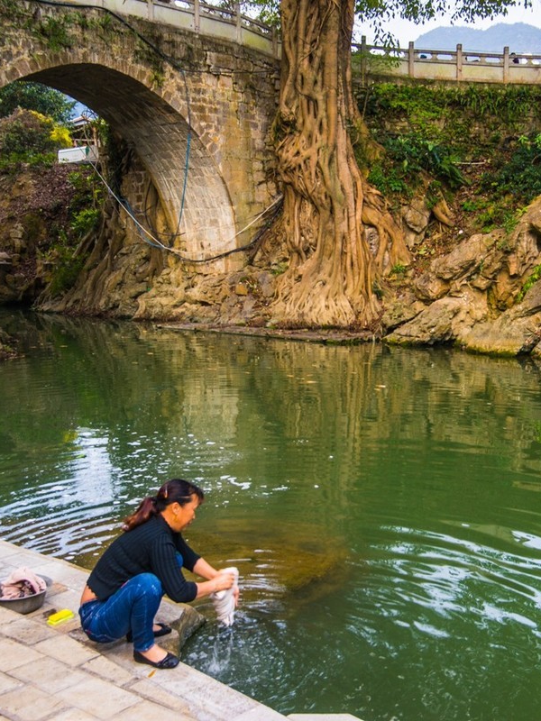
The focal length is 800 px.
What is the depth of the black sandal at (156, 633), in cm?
400.0
